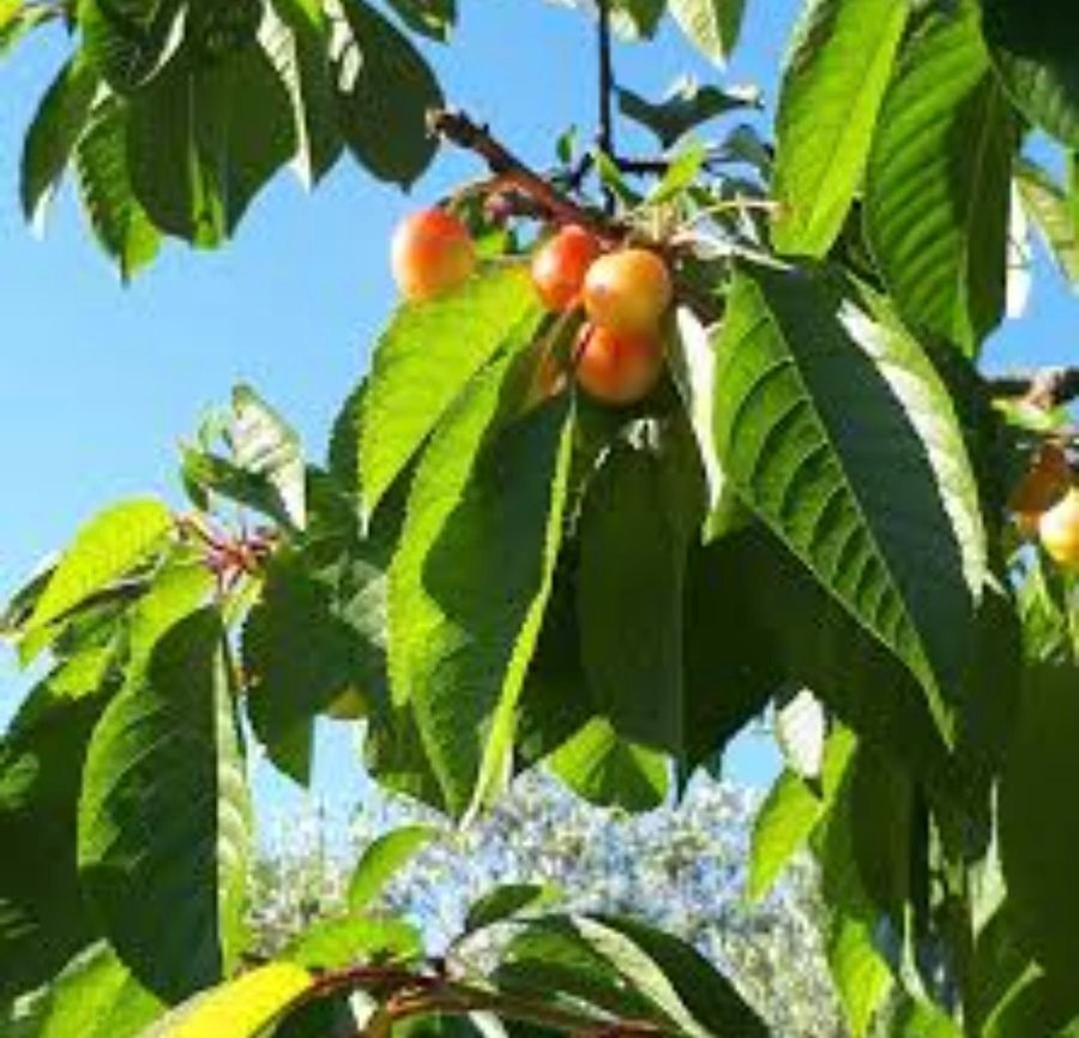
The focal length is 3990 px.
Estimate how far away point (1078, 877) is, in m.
0.912
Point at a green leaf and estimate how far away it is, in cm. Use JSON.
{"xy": [853, 468], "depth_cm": 78.8}
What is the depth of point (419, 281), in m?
0.906
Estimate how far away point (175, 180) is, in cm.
110.3
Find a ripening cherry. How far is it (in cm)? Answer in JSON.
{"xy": [431, 255], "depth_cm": 90.7}
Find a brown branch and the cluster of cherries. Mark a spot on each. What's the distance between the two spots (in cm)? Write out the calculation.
Brown branch: pixel (519, 173), depth ≈ 93.3 cm
Cluster of cherries: pixel (561, 288), depth ≈ 87.6 cm
Difference in the image plane ≈ 3.2 cm
Depth difference = 93.3 − 87.6 = 5.7 cm
Straight-line distance = √(difference in the image plane² + depth difference²) = √(3.2² + 5.7²) = 6.5 cm
